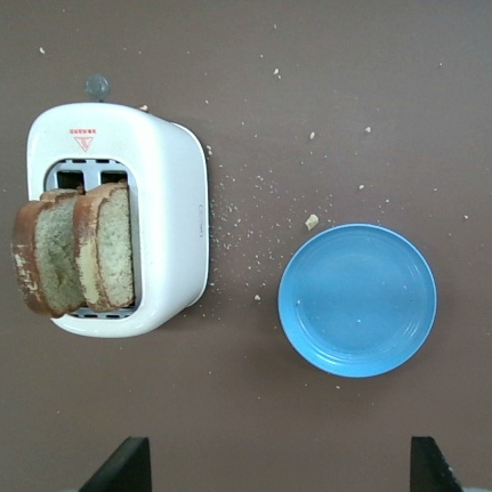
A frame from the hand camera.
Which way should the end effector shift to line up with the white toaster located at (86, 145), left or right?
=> left
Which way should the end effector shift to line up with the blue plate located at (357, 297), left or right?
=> right
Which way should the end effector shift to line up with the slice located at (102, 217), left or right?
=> left
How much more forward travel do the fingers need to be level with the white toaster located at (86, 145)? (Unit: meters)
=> 0.245
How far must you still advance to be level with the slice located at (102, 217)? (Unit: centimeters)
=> 19.6
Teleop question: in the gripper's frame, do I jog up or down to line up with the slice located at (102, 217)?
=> up
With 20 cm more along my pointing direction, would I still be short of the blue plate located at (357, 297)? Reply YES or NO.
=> YES
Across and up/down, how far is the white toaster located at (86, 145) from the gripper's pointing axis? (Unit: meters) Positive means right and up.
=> (-0.191, 0.161)
